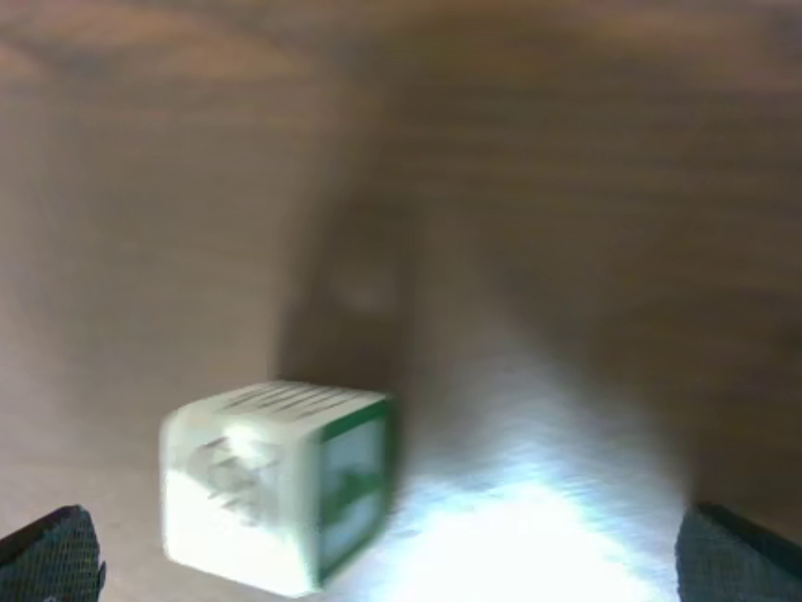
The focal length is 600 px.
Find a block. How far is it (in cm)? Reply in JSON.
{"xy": [280, 447], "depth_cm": 9.7}
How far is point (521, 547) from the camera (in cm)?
11.3
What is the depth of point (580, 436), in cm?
10.7
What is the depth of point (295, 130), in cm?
12.7
